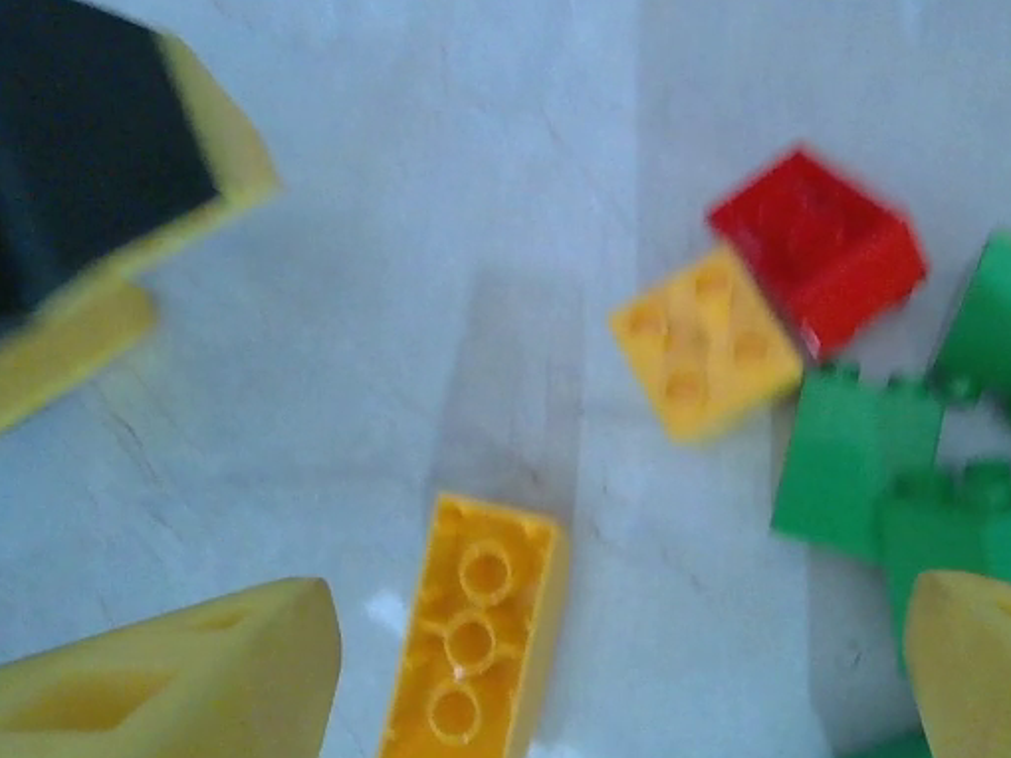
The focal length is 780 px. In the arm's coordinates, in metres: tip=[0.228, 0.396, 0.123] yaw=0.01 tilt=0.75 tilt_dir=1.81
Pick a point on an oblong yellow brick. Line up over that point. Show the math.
Oblong yellow brick: at (470, 667)
Where the gripper would land: (709, 572)
Error right in the image ≈ -0.054 m
Error up in the image ≈ -0.020 m
Image right, in the arm's axes = (cos(yaw), sin(yaw)) = (cos(0.01), sin(0.01)) = (1.000, 0.010)
Image up, in the arm's axes = (-sin(yaw), cos(yaw)) = (-0.010, 1.000)
Move = error right × image right + error up × image up = -0.054 × (1.000, 0.010) + (-0.020) × (-0.010, 1.000) = (-0.054, -0.021) m
Target = tip + move = (0.228, 0.396) + (-0.054, -0.021) = (0.174, 0.375) m
Distance to move = √((-0.054)² + (-0.021)²) = 0.058 m
Already lined up (within 0.02 m)? 0.058 ≥ 0.02, so no
